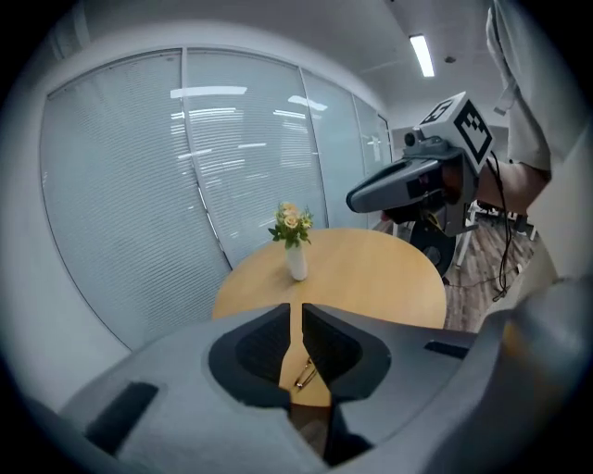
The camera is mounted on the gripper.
point (251,259) observed depth: 83.1 cm.
point (389,118) observed depth: 240.6 cm.
point (271,276) observed depth: 64.1 cm.
point (412,182) observed depth: 10.2 cm.
